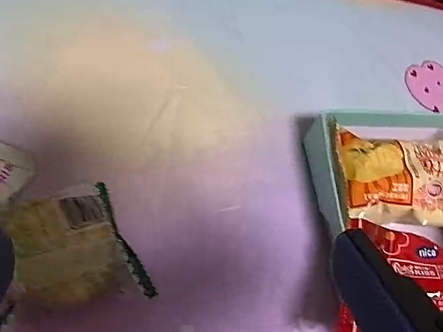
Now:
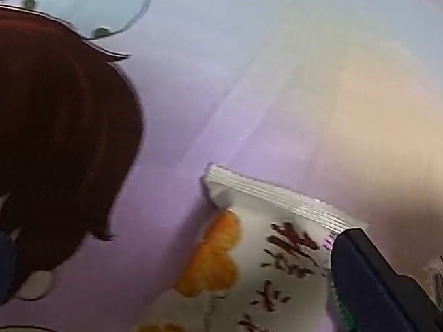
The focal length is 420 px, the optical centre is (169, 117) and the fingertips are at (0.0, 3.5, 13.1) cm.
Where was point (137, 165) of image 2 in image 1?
out of view
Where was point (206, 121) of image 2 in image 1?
out of view
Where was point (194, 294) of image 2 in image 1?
out of view
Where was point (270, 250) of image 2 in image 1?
out of view
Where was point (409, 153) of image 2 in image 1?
[134, 100]
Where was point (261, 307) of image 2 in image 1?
out of view
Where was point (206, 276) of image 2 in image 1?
out of view
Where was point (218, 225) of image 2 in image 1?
out of view
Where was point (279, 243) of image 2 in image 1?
out of view
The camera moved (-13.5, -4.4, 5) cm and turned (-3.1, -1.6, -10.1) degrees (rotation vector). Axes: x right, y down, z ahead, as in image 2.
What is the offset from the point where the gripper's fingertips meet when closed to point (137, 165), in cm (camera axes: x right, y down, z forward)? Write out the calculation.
In image 1: out of view, so can't triangulate
Depth by eye ≈ 15.2 cm
Right of the camera = (x - centre x) * depth / focal length = (137 - 169) * 15.2 / 420 = -1.2 cm
Down from the camera = (y - centre y) * depth / focal length = (165 - 117) * 15.2 / 420 = 1.7 cm
From the fingertips = (right, down, depth) - fingertips = (-1.2, 1.7, 15.2) - (0.0, 3.5, 13.1) = (-1.2, -1.8, 2.1) cm
If I closed now, would that point be between the fingertips? no
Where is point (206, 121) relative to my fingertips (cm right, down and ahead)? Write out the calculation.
In image 1: out of view, so can't triangulate
Depth by eye ≈ 16.8 cm
Right of the camera = (x - centre x) * depth / focal length = (206 - 169) * 16.8 / 420 = 1.5 cm
Down from the camera = (y - centre y) * depth / focal length = (121 - 117) * 16.8 / 420 = 0.2 cm
From the fingertips = (right, down, depth) - fingertips = (1.5, 0.2, 16.8) - (0.0, 3.5, 13.1) = (1.5, -3.3, 3.7) cm
If I closed now, would that point be between the fingertips? no
